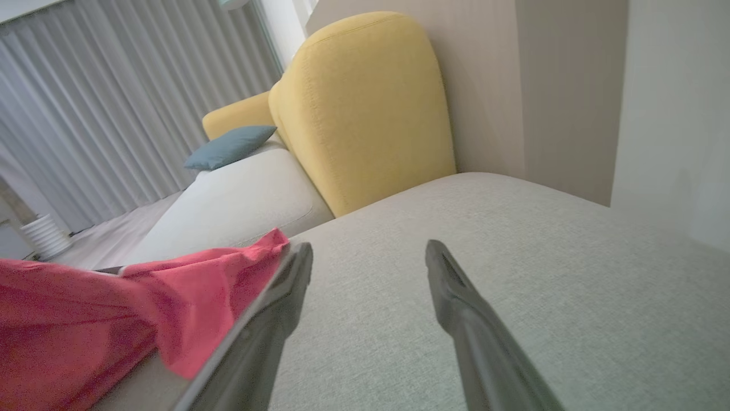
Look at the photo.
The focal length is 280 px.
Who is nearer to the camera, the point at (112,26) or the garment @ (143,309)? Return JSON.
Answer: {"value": "garment @ (143,309)"}
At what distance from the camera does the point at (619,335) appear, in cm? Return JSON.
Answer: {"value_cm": 19.2}
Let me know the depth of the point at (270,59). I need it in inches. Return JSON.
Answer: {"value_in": 126.8}
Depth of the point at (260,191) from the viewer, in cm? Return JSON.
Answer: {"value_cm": 83.8}
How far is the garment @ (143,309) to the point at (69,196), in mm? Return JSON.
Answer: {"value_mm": 4243}
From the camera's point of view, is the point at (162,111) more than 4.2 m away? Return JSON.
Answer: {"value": false}
